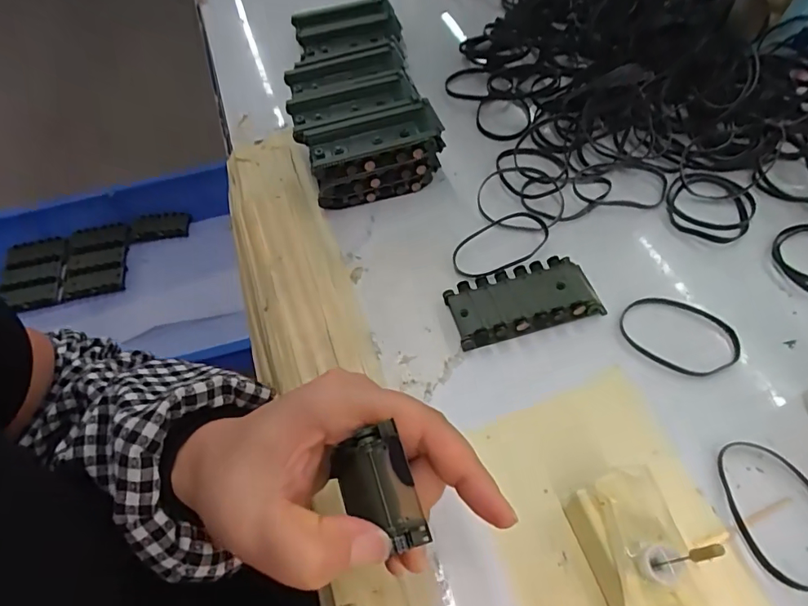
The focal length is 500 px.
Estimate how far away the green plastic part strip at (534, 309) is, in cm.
32.3
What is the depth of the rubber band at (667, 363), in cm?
30.9
